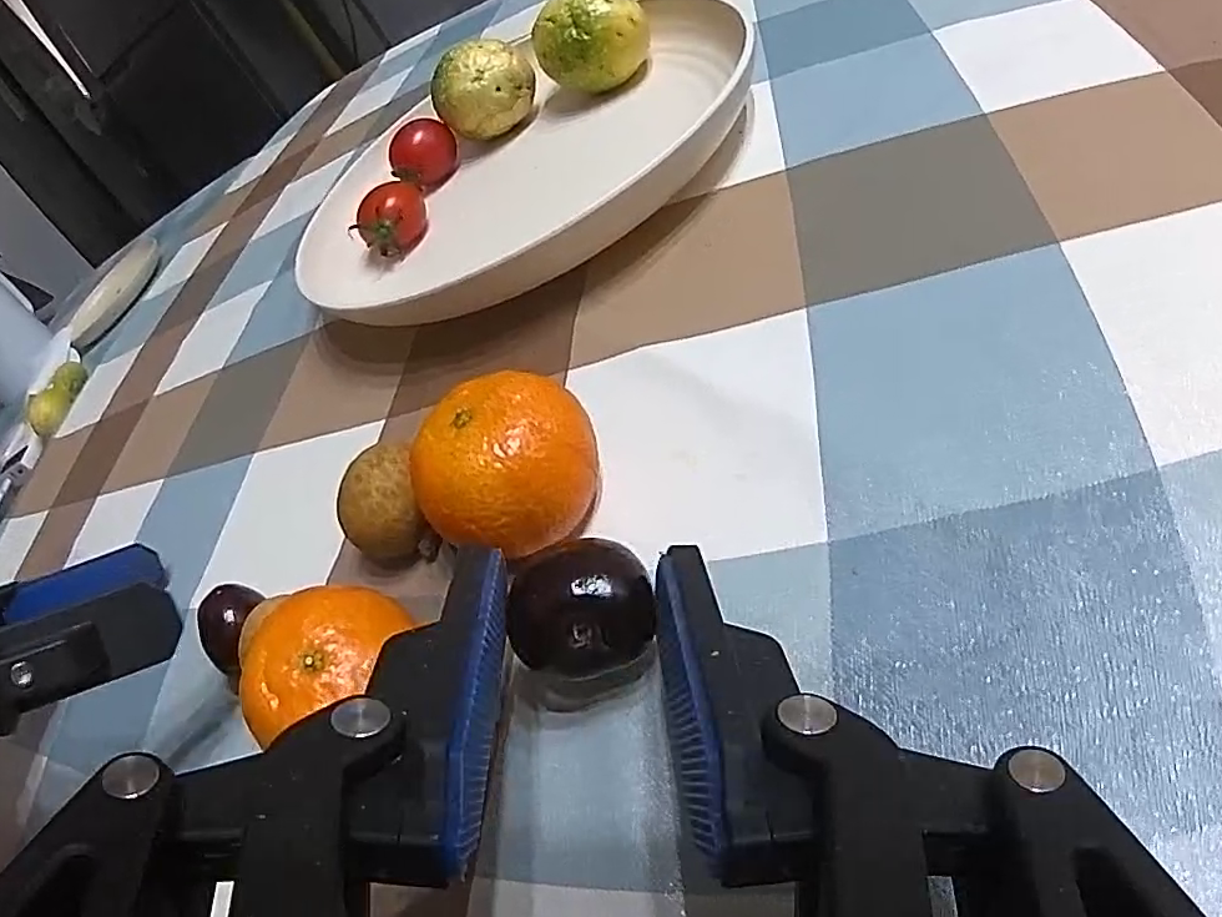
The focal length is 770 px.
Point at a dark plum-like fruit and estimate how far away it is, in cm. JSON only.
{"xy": [579, 600], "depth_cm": 12.4}
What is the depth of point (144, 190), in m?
2.369
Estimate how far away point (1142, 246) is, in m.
0.139
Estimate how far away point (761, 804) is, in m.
0.070
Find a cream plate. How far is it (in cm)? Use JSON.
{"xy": [538, 200], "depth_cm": 27.9}
